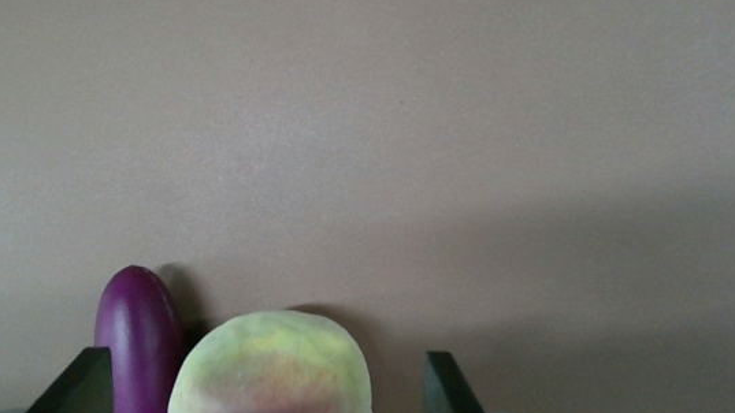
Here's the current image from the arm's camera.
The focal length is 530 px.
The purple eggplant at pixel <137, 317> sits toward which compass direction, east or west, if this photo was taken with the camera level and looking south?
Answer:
east
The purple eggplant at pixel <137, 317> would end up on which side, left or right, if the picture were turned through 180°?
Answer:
right
